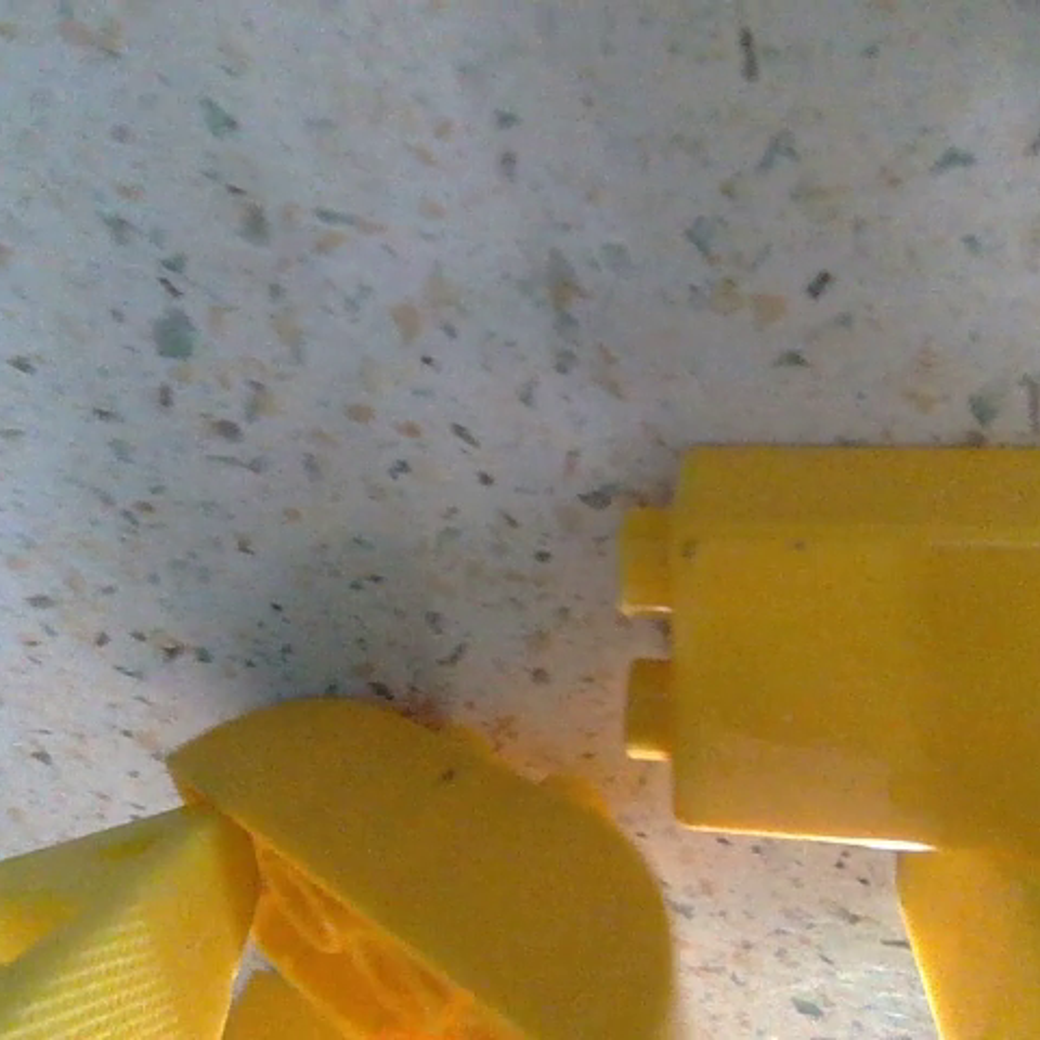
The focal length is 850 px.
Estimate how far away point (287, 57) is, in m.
0.07
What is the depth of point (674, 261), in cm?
6.8
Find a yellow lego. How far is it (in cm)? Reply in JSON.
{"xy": [945, 648], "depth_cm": 6.5}
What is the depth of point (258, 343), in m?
0.08
